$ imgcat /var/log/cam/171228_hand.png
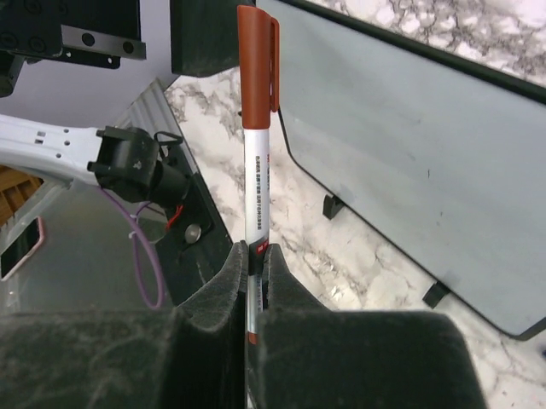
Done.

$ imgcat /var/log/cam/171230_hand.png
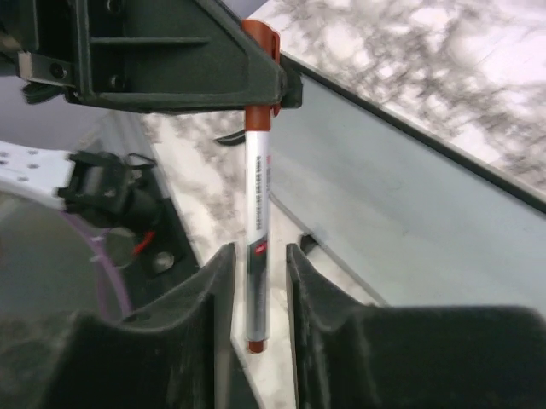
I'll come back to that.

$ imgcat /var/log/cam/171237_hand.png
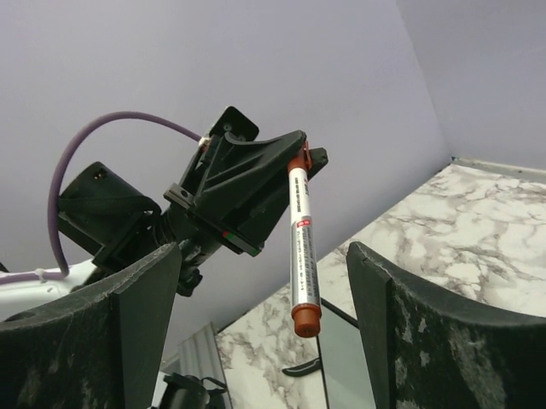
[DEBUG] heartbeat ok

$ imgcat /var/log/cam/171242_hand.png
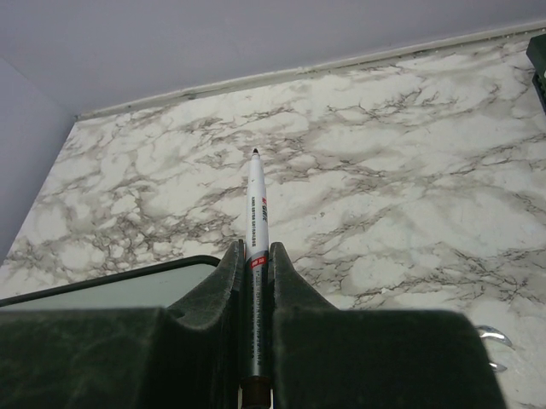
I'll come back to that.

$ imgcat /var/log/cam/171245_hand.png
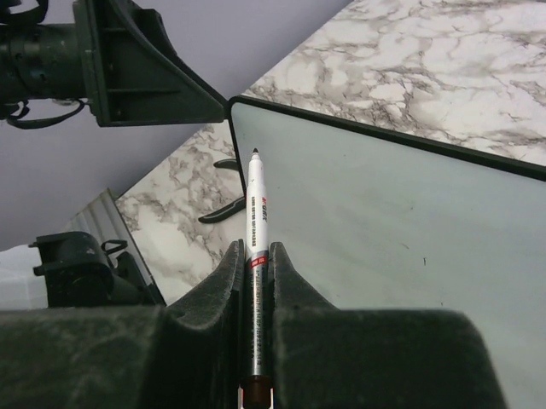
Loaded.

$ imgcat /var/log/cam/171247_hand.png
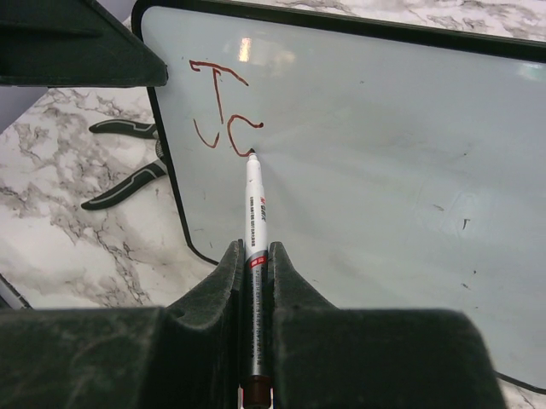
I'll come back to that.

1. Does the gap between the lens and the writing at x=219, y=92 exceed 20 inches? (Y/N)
N.
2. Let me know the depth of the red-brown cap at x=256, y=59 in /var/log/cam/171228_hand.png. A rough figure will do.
Around 5 inches.
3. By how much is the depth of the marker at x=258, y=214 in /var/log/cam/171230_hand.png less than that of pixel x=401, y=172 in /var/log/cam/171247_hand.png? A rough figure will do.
1 inch.
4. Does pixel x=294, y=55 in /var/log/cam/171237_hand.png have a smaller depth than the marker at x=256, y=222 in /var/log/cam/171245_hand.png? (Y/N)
N.
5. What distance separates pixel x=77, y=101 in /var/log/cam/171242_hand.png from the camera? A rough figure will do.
Around 32 inches.
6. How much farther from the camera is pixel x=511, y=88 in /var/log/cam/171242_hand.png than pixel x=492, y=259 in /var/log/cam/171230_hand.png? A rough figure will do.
11 inches.
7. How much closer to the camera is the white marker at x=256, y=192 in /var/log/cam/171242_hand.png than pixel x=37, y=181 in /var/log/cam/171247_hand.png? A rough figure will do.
9 inches.
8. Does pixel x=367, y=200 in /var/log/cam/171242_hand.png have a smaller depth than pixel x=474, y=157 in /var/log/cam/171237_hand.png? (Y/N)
Y.
